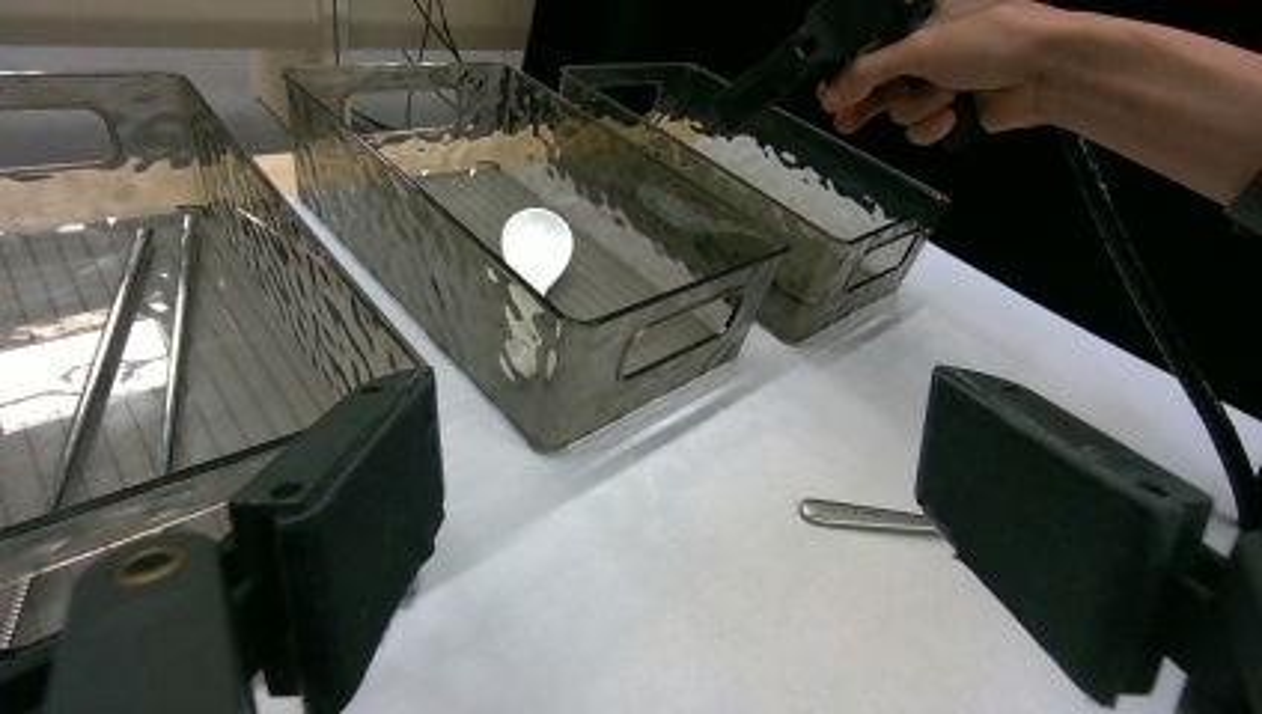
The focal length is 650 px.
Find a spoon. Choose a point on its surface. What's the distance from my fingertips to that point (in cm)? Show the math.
Where the fingertips would meet: pixel (685, 400), depth ≈ 11.4 cm
Spoon: pixel (537, 239), depth ≈ 38.8 cm
Ahead = object depth - fingertip depth = 38.8 - 11.4 = 27.4 cm
Right of the fingertips ≈ -6.6 cm
Down from the fingertips ≈ -7.8 cm
Total distance = sqrt(ahead^2 + right^2 + down^2) = sqrt(27.4^2 + (-6.6)^2 + (-7.8)^2) = 29.2 cm
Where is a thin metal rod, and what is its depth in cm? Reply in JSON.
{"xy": [191, 215], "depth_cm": 35.2}
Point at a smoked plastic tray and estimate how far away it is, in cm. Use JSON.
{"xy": [575, 349], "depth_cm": 24.9}
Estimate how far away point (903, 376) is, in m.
0.408
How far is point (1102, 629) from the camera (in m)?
0.069
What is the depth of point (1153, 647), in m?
0.067
